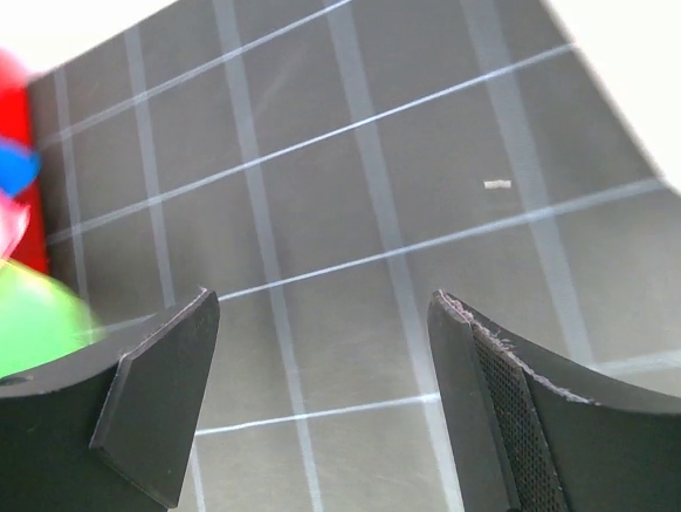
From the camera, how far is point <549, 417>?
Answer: 7.3 centimeters or so.
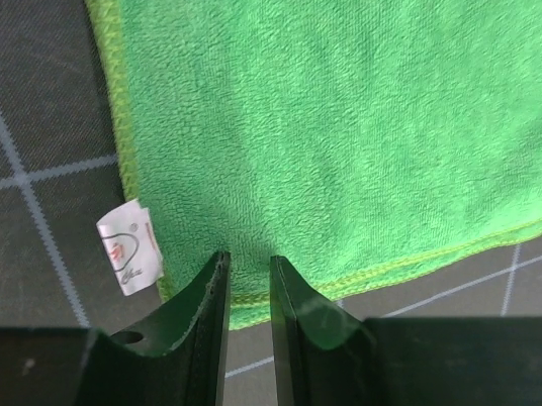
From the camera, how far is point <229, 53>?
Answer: 12.3 centimeters or so.
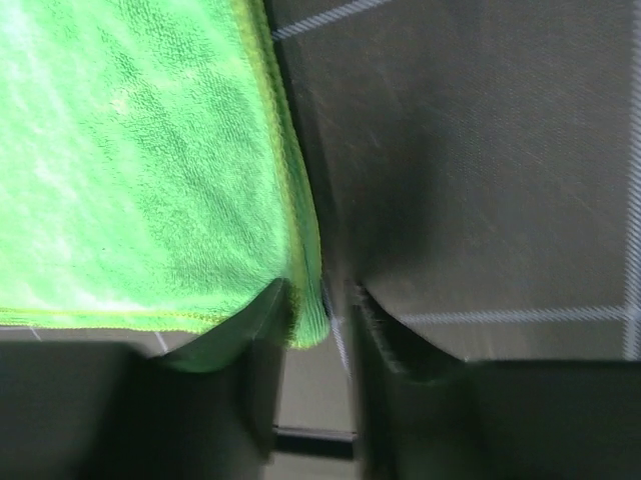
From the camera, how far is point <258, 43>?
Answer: 12.1 centimeters or so.
